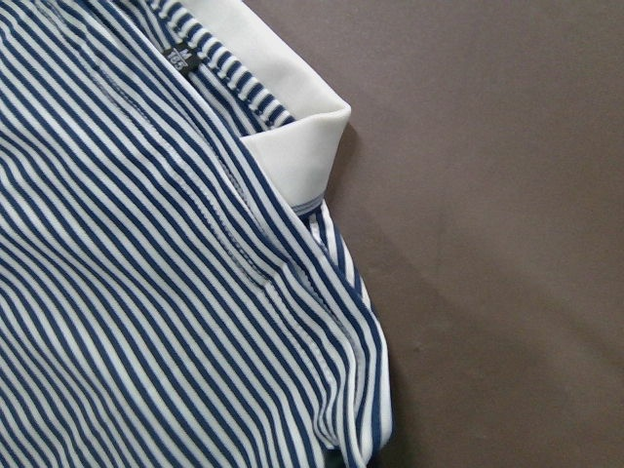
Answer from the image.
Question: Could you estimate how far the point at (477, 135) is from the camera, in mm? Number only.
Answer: 184

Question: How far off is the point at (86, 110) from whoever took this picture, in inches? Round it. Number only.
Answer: 8

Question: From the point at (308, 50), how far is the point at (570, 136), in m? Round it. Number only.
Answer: 0.11

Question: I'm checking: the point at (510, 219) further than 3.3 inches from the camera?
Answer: yep

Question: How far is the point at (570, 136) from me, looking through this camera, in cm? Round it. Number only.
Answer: 18

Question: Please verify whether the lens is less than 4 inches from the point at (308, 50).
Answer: nope

